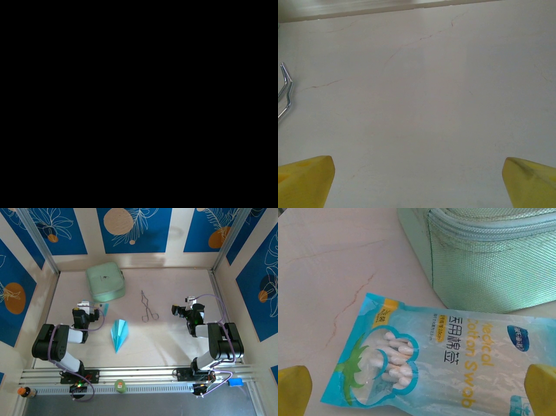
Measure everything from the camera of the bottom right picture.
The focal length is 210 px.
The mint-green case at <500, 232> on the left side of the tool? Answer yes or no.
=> no
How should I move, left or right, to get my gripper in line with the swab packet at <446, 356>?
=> From what I can see, right.
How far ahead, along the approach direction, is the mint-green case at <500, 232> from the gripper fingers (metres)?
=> 0.061 m from the fingertips.
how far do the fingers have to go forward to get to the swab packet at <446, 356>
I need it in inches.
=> Roughly 1.9 in ahead of the tips.
